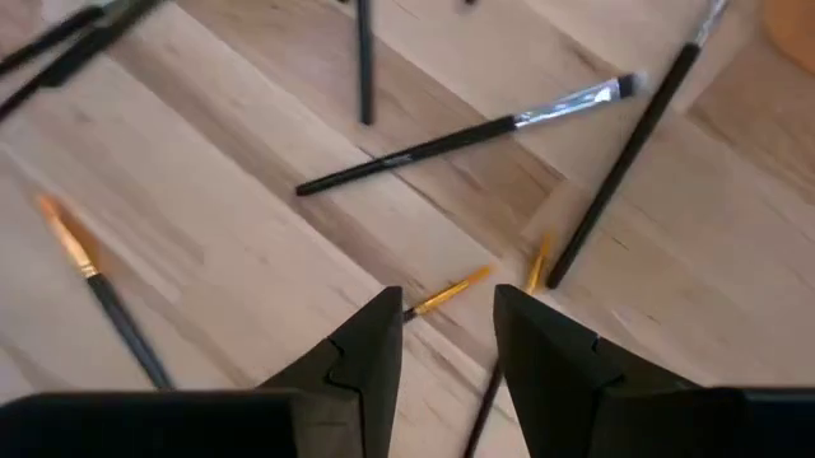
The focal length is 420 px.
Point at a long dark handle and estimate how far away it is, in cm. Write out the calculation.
Position in the image: (683, 62)
Edge pixels: (549, 287), (695, 44)
Size in the image = √((695 - 549)² + (287 - 44)²) = 283 px
True size ≈ 10.6 cm
Distance from the camera = focal length × true size / size in the image = 420 × 10.6 / 283 = 15.7 cm
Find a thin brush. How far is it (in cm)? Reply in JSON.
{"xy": [620, 88], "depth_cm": 15.8}
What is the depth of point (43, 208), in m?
0.23
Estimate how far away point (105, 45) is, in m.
0.21
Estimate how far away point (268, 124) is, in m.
0.20
